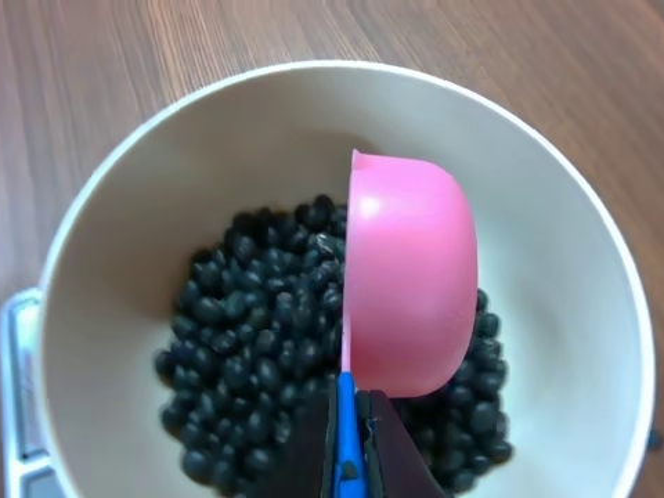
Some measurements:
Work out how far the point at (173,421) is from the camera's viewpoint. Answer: The point at (173,421) sits about 15.0 centimetres away.
